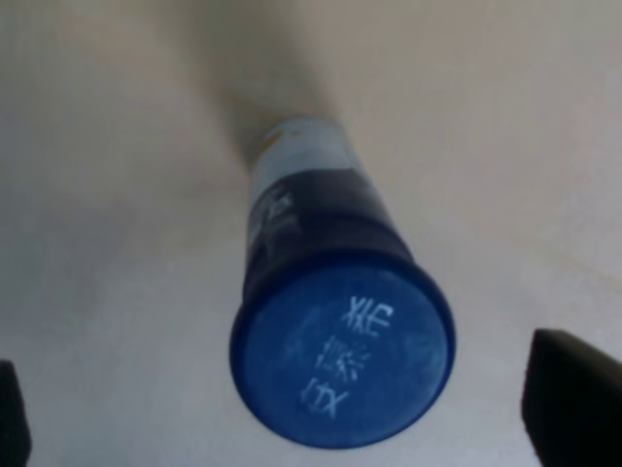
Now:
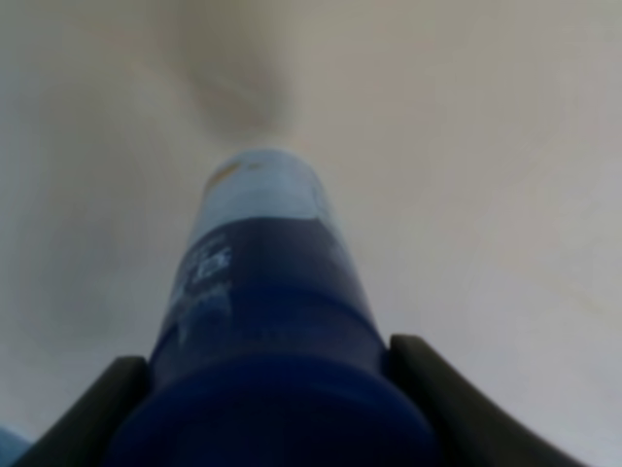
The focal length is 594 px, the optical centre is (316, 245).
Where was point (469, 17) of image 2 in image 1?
out of view
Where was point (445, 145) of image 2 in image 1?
[346, 74]
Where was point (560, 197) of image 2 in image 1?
[473, 123]
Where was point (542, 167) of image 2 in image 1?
[453, 91]
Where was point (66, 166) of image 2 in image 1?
out of view
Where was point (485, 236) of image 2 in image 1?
[397, 173]
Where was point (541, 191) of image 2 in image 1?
[453, 117]
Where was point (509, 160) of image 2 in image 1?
[417, 85]
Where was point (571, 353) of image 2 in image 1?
[494, 285]
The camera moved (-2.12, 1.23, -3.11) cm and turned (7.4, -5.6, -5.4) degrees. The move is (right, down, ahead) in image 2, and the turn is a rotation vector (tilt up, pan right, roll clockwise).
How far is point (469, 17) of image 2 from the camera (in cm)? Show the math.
Match in image 1: out of view, so can't triangulate
Depth by eye ≈ 30.1 cm
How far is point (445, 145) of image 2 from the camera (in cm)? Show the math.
Match in image 1: (346, 74)
Lens distortion: small
Without the rotation = (346, 74) rotated by (-7.4, 5.6, 5.4) degrees = (415, 159)
Disparity in x = 415 - 445 = -30 px
Pixels from centre = 415 - 316 = 99 px
Depth = (focal length · move right - pixels from centre · move ahead) / disparity = (594 · (-2.12) - 99 · (-3.11)) / (-30) = (-1259.28 - (-307.89)) / (-30) = -951.39 / (-30) = 31.7 cm
